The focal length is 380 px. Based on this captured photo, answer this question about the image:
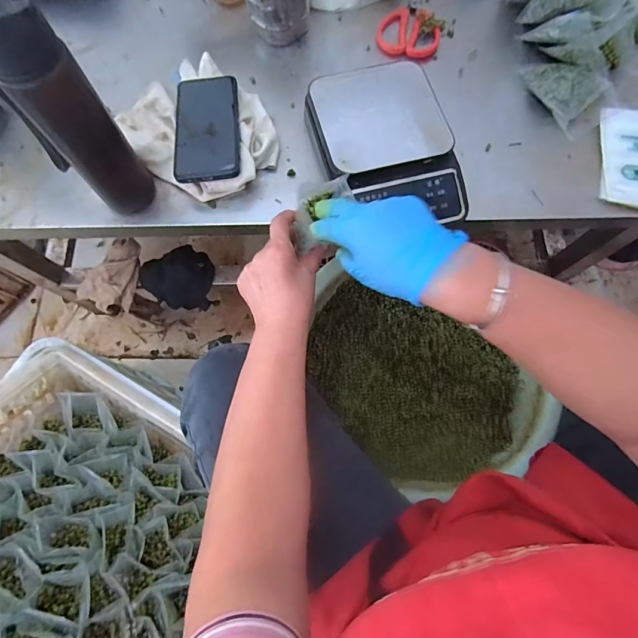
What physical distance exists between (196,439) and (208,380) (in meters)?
0.060

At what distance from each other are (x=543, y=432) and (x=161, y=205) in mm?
578

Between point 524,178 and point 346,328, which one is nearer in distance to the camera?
point 524,178

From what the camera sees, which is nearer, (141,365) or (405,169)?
(405,169)

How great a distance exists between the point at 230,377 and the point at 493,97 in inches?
19.82

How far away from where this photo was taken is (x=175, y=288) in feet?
2.300

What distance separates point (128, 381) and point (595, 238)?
0.704 meters

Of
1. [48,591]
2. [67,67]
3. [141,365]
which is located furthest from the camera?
[141,365]

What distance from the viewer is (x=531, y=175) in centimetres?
48.3

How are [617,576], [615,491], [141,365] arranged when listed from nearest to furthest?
1. [617,576]
2. [615,491]
3. [141,365]

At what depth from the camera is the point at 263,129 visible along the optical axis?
490 millimetres

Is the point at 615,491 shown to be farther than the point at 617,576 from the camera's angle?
Yes

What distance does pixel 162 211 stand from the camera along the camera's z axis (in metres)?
0.481

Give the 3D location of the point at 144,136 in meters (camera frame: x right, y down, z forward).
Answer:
(-0.216, -0.226, 0.472)

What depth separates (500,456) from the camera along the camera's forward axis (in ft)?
1.712

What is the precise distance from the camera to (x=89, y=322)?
0.892 metres

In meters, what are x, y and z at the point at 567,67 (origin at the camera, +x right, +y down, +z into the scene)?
(0.321, -0.325, 0.491)

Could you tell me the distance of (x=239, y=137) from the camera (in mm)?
469

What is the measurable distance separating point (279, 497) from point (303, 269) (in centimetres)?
21.2

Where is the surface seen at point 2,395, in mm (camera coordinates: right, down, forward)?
(-435, 105, 522)

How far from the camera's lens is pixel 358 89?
45.3 centimetres

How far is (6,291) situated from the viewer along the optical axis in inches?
33.77

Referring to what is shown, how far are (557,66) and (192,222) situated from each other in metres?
0.522
